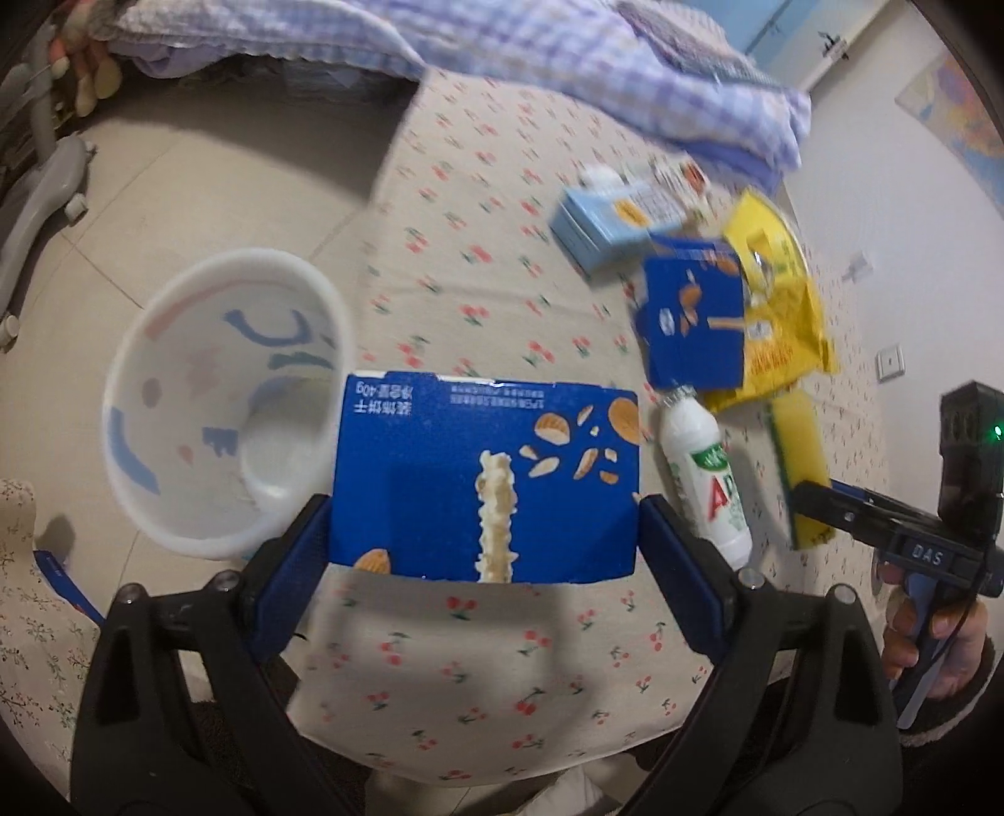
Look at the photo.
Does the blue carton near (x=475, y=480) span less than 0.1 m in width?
yes
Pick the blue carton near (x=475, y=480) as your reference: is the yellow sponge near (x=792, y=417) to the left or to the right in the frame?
right
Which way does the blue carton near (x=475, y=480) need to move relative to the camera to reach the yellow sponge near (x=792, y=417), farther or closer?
farther
